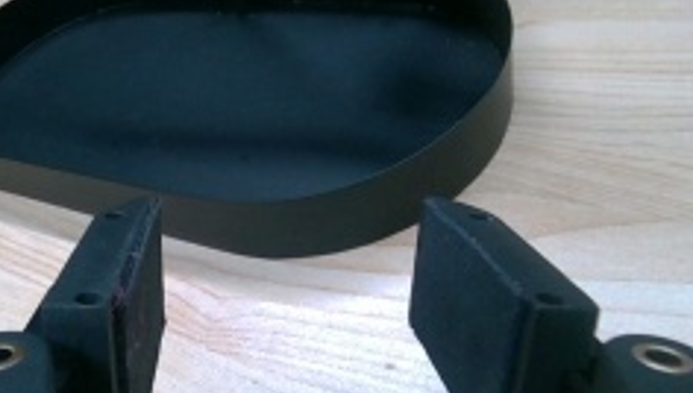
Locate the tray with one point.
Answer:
(480, 95)

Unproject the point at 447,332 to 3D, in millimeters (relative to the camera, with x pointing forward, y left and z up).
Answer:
(97, -15, -20)

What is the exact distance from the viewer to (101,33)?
0.36 meters

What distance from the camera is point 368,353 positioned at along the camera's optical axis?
0.619 ft

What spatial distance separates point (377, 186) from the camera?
19.7cm

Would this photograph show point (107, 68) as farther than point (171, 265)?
Yes

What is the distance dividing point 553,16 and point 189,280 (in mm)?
183

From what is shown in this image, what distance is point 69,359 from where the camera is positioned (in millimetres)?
70

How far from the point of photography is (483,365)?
8.6cm

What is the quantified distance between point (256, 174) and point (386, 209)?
0.06 metres

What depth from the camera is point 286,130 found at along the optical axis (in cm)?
26.2

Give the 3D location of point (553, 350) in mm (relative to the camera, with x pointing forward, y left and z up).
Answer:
(78, -24, -18)

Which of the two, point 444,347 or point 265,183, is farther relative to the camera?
point 265,183

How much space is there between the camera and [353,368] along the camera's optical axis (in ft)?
0.61

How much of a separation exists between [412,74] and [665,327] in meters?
0.13

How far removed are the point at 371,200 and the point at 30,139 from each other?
19.6 centimetres

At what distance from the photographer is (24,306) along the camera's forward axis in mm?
226

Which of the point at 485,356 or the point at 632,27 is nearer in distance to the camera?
the point at 485,356
